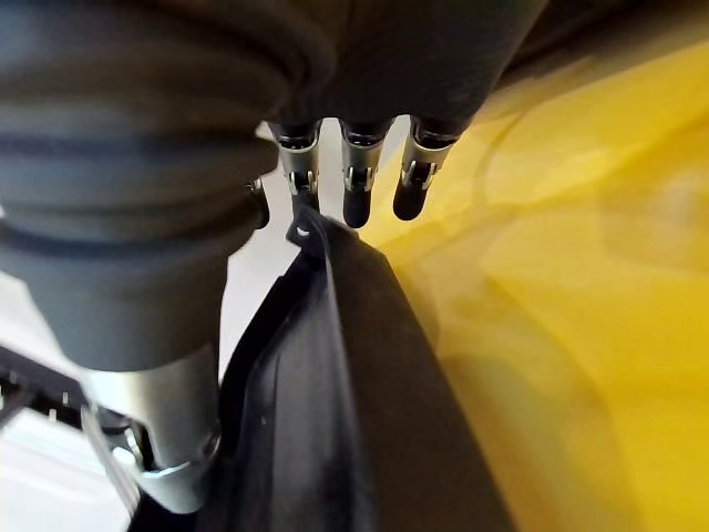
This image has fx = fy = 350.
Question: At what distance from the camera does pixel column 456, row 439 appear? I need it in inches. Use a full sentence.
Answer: Pixel column 456, row 439 is at a depth of 3.1 in.

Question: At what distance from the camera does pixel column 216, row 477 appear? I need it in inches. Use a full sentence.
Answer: Pixel column 216, row 477 is at a depth of 3.6 in.

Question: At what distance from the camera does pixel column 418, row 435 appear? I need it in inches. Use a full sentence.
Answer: Pixel column 418, row 435 is at a depth of 3.0 in.

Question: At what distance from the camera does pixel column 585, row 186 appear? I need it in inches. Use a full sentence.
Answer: Pixel column 585, row 186 is at a depth of 5.5 in.

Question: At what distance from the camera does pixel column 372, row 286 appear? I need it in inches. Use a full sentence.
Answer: Pixel column 372, row 286 is at a depth of 4.4 in.

